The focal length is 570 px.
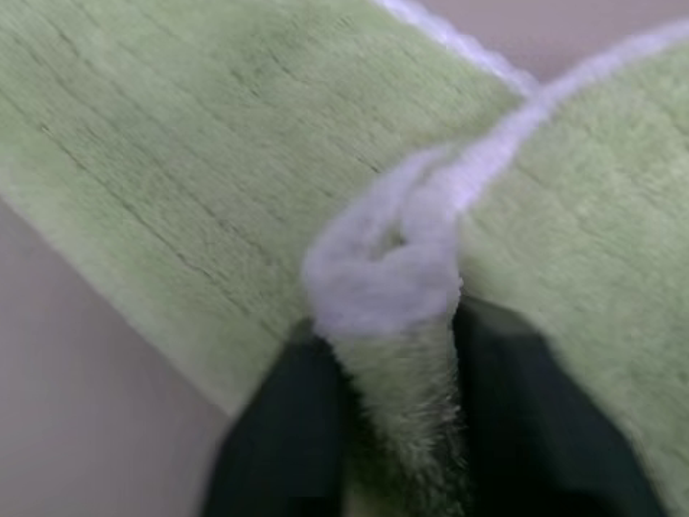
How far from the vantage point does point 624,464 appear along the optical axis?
60 millimetres

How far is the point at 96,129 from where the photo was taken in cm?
12.6

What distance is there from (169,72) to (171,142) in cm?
2.2

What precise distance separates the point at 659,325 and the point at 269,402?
6.4 centimetres

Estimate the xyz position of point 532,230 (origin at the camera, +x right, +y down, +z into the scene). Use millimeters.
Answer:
(32, -5, 96)

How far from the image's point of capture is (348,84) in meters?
0.131

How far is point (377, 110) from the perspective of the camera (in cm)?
12.5

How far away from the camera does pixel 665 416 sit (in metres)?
0.082

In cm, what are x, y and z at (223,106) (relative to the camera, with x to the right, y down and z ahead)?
(-2.7, -3.4, 12.9)

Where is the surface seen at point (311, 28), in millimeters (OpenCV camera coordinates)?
(-8, -56, 142)

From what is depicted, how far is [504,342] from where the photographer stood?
0.222 feet

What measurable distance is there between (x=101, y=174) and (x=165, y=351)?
0.042 meters

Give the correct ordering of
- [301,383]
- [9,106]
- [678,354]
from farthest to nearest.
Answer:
1. [9,106]
2. [678,354]
3. [301,383]

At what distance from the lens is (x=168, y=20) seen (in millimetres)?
145

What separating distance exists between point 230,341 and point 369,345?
0.125 feet

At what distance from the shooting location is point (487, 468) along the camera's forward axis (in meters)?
0.067

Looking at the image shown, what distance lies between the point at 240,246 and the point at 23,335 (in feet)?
0.167

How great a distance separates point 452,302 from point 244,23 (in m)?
0.101

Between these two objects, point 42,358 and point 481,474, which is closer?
point 481,474

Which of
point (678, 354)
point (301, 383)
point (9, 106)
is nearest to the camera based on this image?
point (301, 383)

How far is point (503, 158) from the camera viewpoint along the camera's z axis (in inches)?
4.08

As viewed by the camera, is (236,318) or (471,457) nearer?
(471,457)
